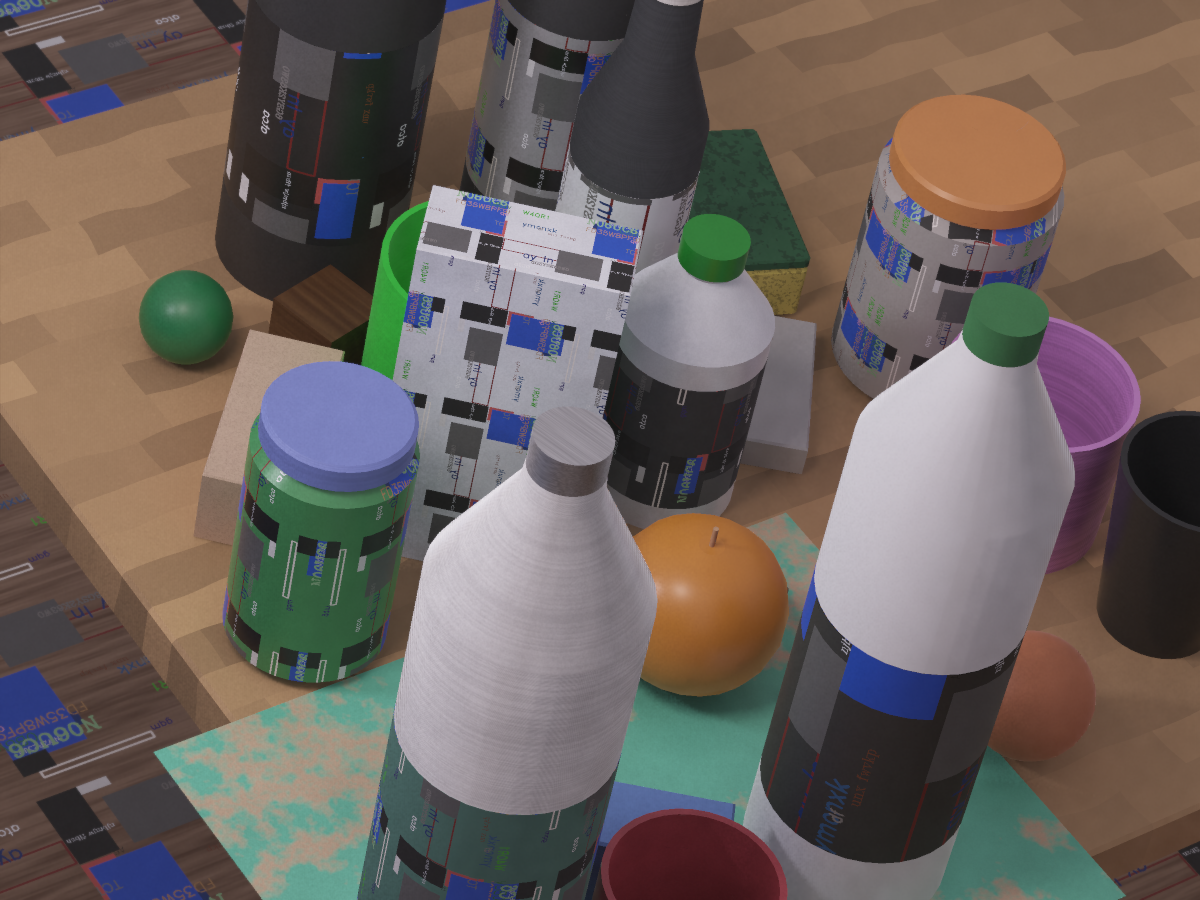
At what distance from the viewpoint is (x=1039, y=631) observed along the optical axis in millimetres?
1929

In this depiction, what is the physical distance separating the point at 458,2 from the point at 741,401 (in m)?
1.723

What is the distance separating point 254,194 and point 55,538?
44.68 inches

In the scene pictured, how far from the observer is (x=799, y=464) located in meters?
2.043

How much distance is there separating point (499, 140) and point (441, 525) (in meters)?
0.211

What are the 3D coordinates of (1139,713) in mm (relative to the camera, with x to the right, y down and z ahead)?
(239, 117, 1974)

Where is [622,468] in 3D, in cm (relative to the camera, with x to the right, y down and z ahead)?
(1.0, 0.8, 198.9)

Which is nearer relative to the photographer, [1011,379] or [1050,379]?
[1011,379]

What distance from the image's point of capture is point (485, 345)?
1.875m

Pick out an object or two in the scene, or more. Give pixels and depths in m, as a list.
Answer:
- ball (1044, 700): 1.902 m

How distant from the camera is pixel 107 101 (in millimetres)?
3481

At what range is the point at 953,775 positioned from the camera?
5.923 feet

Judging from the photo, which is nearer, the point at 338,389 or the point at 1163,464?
the point at 338,389

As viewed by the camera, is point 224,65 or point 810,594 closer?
point 810,594

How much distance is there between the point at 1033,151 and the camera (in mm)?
2029

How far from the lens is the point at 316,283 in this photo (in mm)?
2031

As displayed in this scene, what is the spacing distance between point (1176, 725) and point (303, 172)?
464 mm

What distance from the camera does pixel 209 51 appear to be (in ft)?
11.630
